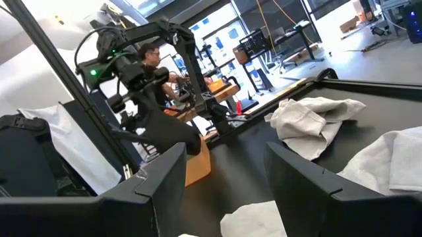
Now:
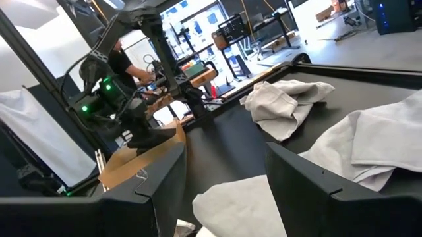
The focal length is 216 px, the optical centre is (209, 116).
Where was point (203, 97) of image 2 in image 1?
[227, 113]
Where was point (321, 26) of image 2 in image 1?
[346, 36]
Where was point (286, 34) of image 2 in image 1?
[309, 46]
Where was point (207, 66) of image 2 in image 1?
[229, 81]
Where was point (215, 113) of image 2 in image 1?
[240, 130]
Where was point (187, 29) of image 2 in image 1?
[209, 45]
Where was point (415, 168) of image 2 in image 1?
out of view
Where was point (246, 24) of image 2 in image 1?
[267, 38]
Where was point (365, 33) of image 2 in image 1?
[395, 42]
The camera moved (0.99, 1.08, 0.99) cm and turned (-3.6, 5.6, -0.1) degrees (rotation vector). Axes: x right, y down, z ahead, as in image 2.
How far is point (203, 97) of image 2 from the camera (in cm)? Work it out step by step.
Same point in image 1: (227, 113)
Lens distortion: small
With the camera's turn undone = (227, 113) rotated by (3.6, -5.6, 0.1) degrees = (206, 99)
Parallax in x = 206 − 203 = 3 px, too small to triangulate
Depth by eye ≈ 78.3 cm
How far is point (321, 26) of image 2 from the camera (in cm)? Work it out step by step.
Same point in image 1: (346, 36)
Lens distortion: small
With the camera's turn undone = (346, 36) rotated by (3.6, -5.6, 0.1) degrees = (321, 25)
Parallax in y = 25 − 26 = -1 px, too small to triangulate
Depth by eye ≈ 467.5 cm
